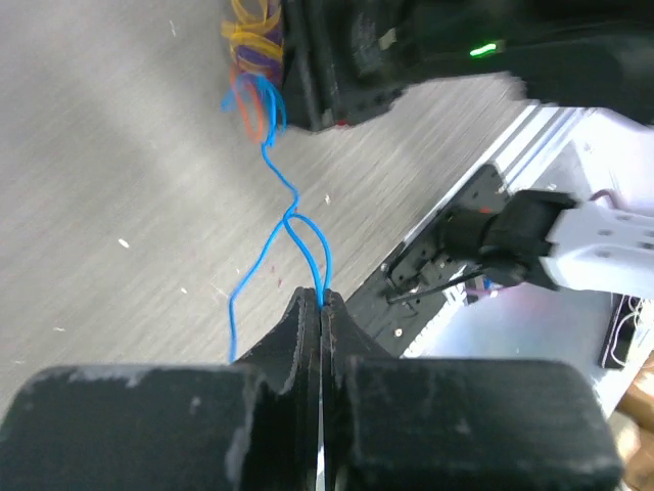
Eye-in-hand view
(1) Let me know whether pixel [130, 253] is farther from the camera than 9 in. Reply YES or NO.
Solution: YES
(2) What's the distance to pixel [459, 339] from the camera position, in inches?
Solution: 20.5 in
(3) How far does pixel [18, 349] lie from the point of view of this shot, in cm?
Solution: 29.5 cm
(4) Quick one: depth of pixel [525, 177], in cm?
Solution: 53.0 cm
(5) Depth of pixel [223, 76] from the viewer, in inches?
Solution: 13.2 in
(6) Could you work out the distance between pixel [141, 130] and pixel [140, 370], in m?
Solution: 0.324 m
